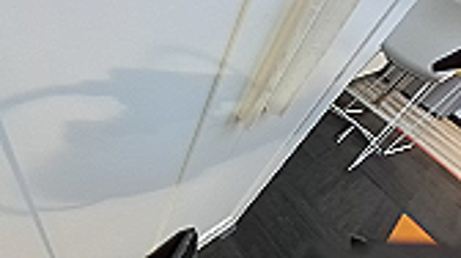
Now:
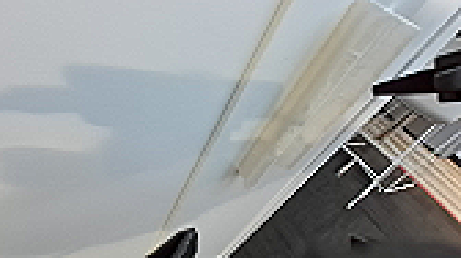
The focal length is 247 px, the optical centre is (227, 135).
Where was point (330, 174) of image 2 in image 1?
[330, 140]
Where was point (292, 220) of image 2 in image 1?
[295, 185]
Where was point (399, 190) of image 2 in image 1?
[397, 152]
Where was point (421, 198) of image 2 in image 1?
[419, 158]
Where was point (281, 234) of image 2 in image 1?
[285, 197]
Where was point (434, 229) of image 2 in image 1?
[432, 184]
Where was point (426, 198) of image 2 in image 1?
[424, 157]
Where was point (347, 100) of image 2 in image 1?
[320, 48]
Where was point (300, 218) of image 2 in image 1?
[303, 182]
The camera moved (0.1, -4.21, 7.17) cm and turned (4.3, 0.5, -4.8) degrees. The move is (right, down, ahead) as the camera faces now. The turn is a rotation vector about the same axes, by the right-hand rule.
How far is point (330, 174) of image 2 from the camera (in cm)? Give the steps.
Match in image 1: (330, 140)
Lens distortion: small
Without the rotation = (330, 140) rotated by (-4.3, -0.5, 4.8) degrees = (326, 167)
Parallax in y = 167 - 174 = -7 px, too small to triangulate
Estimated depth ≈ 190.4 cm
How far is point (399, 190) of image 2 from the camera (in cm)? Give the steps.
Match in image 1: (397, 152)
Lens distortion: small
Without the rotation = (397, 152) rotated by (-4.3, -0.5, 4.8) degrees = (393, 185)
Parallax in x = 393 - 399 = -6 px, too small to triangulate
Estimated depth ≈ 209.7 cm
